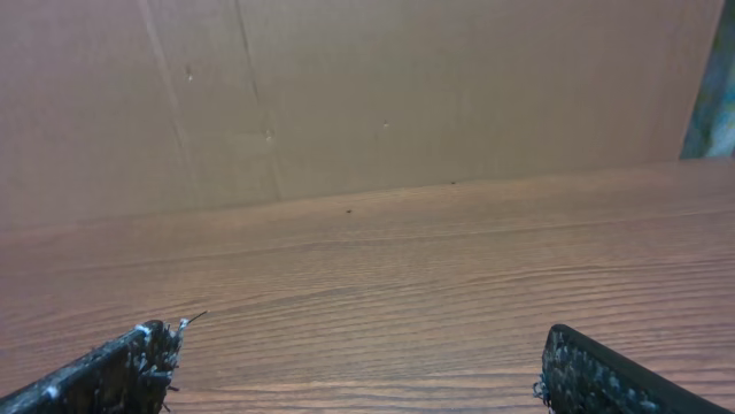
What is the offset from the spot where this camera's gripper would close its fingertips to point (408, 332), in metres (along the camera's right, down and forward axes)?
(0.041, 0.083, 0.249)

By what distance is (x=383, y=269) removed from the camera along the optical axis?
1.431ft

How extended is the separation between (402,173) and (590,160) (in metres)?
0.313

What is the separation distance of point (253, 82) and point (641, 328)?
570mm

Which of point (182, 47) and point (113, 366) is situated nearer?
point (113, 366)

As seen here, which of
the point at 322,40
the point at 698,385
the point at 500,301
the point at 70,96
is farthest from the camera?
the point at 70,96

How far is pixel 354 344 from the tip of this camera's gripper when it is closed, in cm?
26.1

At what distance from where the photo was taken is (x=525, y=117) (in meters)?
0.589

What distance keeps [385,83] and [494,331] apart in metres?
0.394

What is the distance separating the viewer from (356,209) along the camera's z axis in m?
0.587

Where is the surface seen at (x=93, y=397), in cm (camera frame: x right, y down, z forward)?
(-4.7, 3.3, 6.3)

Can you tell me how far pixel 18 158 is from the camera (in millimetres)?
636

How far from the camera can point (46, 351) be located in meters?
0.379

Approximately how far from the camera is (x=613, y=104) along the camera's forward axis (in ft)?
1.893

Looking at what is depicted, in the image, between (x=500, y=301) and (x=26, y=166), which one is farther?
(x=26, y=166)

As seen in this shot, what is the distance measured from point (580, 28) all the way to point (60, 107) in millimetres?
815

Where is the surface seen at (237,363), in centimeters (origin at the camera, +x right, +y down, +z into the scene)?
(-11.5, 14.3, 33.4)

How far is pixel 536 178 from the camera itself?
610 millimetres

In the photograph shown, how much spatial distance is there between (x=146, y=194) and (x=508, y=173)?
2.075 ft

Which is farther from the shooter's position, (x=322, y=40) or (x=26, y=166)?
(x=26, y=166)

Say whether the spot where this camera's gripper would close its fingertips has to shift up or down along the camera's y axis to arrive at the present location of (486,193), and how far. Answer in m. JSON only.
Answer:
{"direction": "up", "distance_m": 0.053}

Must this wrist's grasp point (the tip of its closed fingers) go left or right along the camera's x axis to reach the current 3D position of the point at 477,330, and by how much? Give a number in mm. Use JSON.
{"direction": "right", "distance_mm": 102}

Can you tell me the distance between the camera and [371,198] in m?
0.621

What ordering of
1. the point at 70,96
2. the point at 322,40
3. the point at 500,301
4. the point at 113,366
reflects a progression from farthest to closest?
the point at 70,96, the point at 322,40, the point at 500,301, the point at 113,366

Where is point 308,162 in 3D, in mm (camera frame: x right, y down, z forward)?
(-94, -72, 629)

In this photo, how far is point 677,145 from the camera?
60.2 centimetres

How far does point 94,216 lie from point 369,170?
20.17 inches
